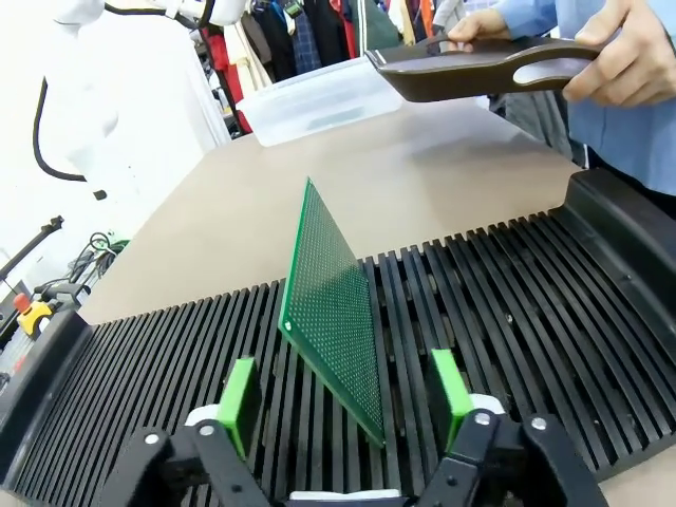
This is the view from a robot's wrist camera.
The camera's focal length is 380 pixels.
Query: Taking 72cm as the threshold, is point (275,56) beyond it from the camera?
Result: Yes.
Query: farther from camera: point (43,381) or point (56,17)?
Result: Point (56,17).
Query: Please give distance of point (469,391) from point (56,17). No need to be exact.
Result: Around 101cm.
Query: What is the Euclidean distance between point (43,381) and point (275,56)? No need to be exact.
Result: Around 183cm.
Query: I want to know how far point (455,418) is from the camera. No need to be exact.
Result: Around 11cm.
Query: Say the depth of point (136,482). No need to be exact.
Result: Around 8cm.
